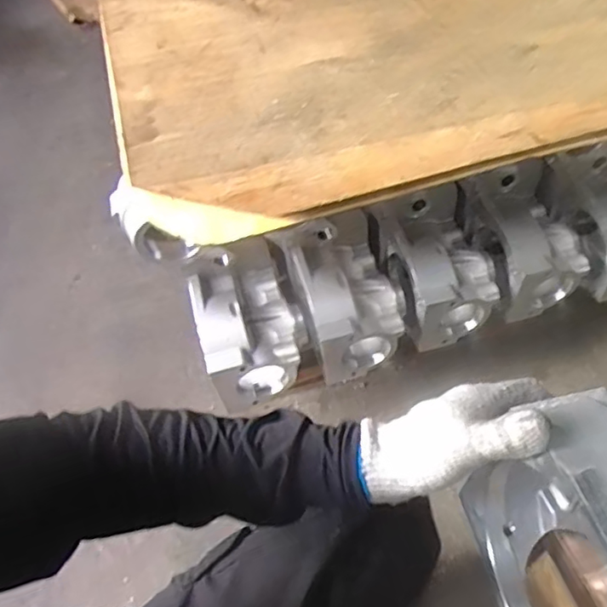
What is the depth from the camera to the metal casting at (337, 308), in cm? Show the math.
Opposite edges: (316, 219), (375, 370)
Real size parallel to the image plane ≈ 25.1 cm
Size in the image = √((375 − 316)² + (370 − 219)²) = 162 px
Focal length ≈ 580 px
Depth = focal length × real size / size in the image = 580 × 25.1 / 162 = 89.9 cm
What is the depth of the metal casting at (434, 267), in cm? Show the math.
Opposite edges: (408, 193), (467, 337)
Real size parallel to the image plane ≈ 24.6 cm
Size in the image = √((467 − 408)² + (337 − 193)²) = 156 px
Depth = focal length × real size / size in the image = 580 × 24.6 / 156 = 91.5 cm
